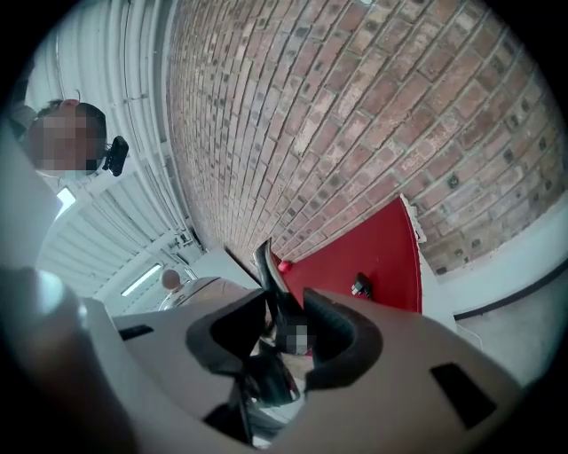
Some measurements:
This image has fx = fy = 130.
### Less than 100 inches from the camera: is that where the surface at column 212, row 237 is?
Yes

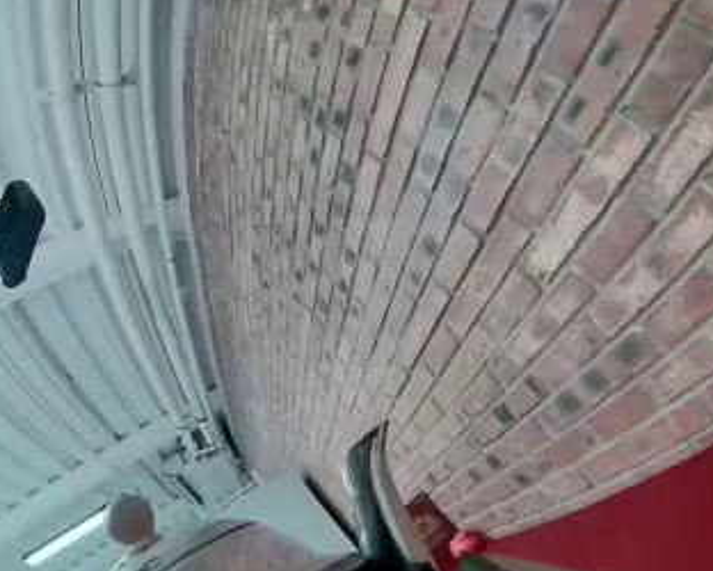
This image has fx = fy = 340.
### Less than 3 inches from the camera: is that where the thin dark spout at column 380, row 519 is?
No

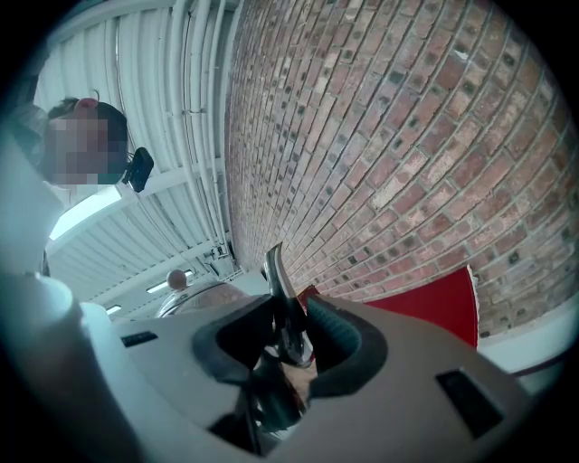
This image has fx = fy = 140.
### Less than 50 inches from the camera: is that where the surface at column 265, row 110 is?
Yes

